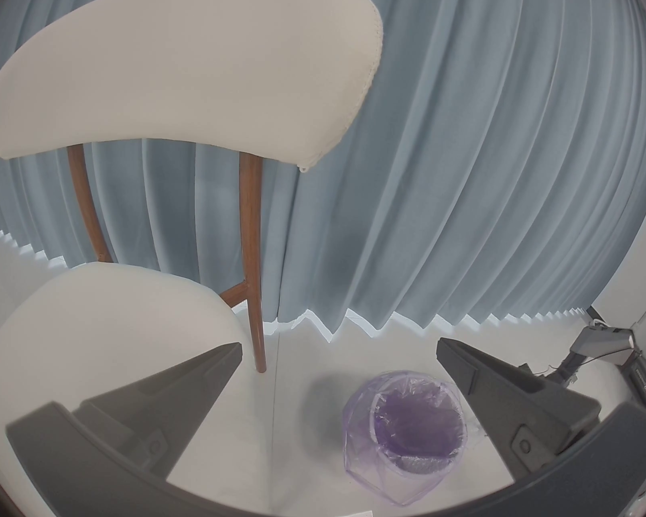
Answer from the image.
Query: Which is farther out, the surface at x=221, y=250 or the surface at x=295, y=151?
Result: the surface at x=221, y=250
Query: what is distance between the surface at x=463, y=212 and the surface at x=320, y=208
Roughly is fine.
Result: 0.44 m
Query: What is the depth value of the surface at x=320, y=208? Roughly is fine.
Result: 0.47 m
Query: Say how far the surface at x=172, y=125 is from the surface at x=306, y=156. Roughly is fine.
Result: 0.17 m
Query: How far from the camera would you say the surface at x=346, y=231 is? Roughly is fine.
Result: 0.55 m
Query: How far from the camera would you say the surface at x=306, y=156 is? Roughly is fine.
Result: 0.12 m
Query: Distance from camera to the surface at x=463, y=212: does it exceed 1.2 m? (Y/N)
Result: N
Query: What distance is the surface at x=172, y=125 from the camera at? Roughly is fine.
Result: 0.16 m
